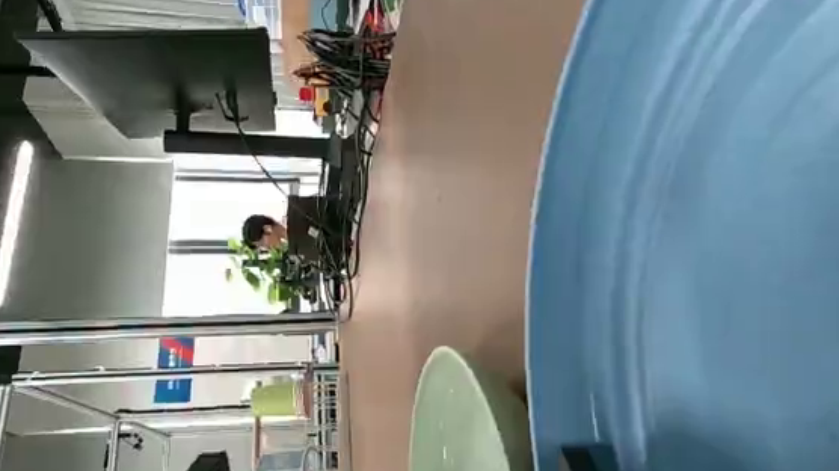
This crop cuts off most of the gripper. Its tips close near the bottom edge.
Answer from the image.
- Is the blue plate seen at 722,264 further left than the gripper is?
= No.
